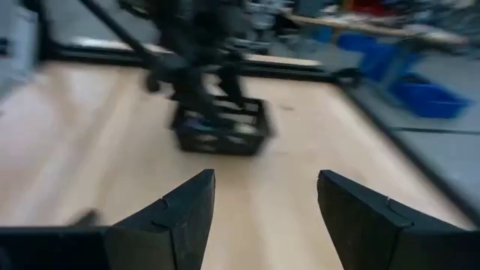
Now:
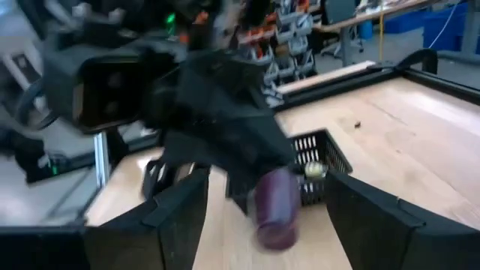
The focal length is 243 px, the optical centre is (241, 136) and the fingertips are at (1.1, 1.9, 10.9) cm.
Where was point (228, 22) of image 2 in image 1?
out of view
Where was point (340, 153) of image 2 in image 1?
[269, 123]
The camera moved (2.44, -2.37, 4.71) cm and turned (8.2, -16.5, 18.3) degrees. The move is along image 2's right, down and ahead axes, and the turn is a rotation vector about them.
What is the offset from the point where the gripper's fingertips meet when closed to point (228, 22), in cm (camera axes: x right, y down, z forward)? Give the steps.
Same point in image 1: out of view, so can't triangulate
Depth by eye: about 14.1 cm
Right of the camera = (x - centre x) * depth / focal length = (228 - 241) * 14.1 / 243 = -0.8 cm
Down from the camera = (y - centre y) * depth / focal length = (22 - 136) * 14.1 / 243 = -6.6 cm
Offset = (right, down, depth) - fingertips = (-0.8, -6.6, 14.1) - (1.1, 1.9, 10.9) = (-1.9, -8.5, 3.2) cm
If I closed now, would that point be between the fingertips? no
